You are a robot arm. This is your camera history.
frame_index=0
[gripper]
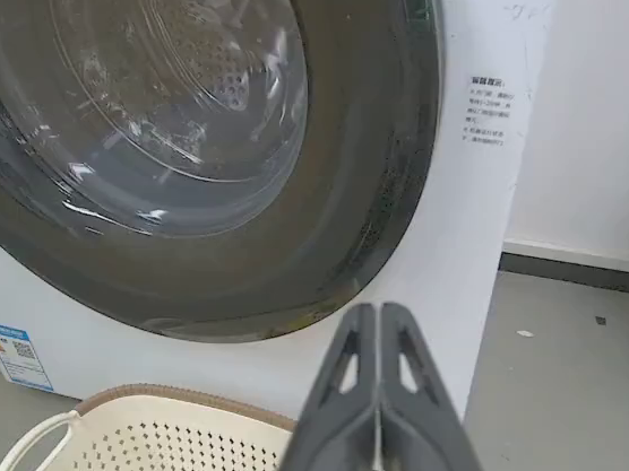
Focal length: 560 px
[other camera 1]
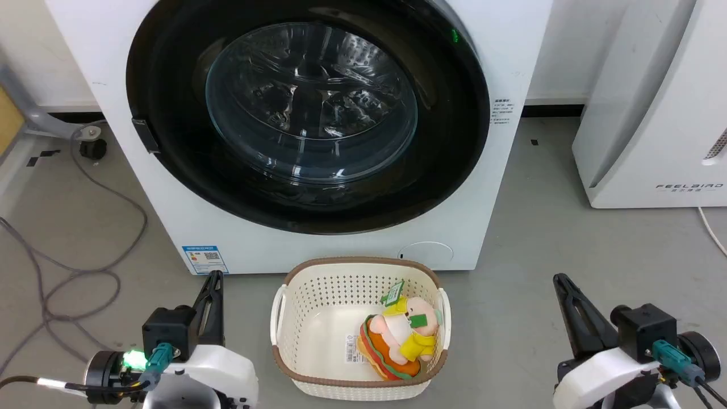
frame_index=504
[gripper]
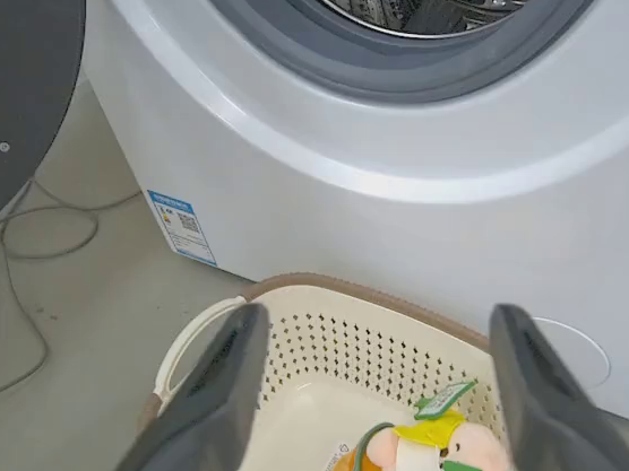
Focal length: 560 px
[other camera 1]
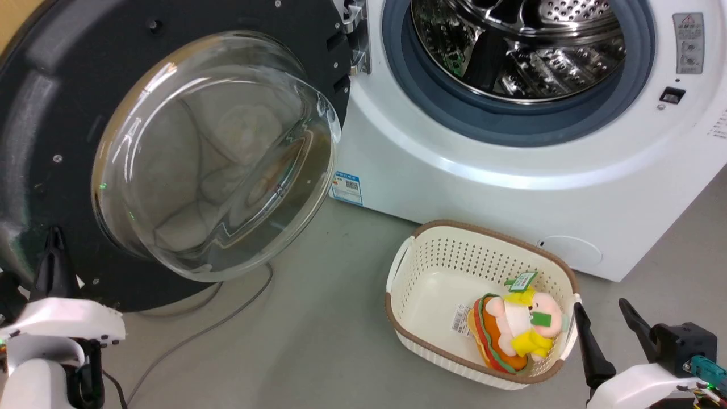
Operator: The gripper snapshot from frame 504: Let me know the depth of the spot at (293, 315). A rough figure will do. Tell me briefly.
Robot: 0.56 m from the camera.
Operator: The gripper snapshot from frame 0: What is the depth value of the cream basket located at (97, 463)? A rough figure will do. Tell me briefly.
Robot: It's 0.60 m away.
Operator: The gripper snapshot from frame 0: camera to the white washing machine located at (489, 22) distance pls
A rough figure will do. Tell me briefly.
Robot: The white washing machine located at (489, 22) sits about 0.36 m away.
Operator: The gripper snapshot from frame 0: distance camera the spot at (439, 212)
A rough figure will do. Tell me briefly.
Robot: Depth: 0.43 m.
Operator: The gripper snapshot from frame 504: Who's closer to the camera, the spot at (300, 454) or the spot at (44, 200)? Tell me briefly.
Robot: The spot at (300, 454).
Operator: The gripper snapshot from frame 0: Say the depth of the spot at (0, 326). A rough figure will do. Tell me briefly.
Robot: The depth is 0.71 m.
